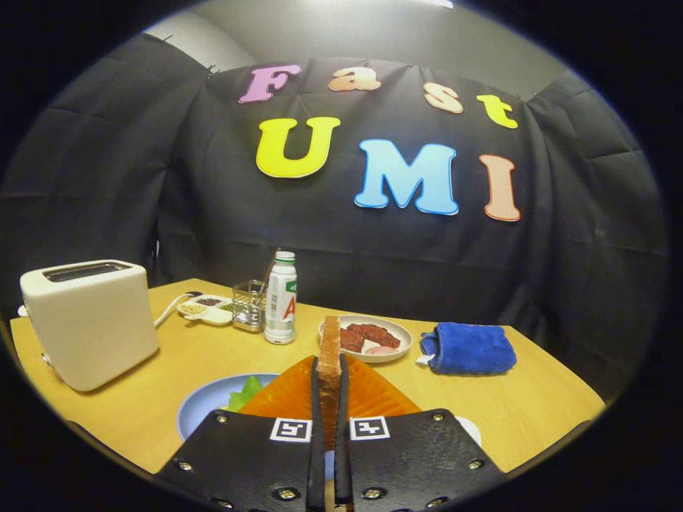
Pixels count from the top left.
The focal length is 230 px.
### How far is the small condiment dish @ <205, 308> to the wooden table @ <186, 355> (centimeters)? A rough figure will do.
About 21 cm, straight-line.

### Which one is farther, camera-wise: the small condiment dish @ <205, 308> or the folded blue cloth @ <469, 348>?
The more distant is the small condiment dish.

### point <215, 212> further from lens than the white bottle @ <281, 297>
Yes.

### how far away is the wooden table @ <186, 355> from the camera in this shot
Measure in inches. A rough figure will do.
The wooden table @ <186, 355> sits about 12 in away.

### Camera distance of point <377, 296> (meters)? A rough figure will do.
It's 0.77 m away.

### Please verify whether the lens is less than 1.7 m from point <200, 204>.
Yes.

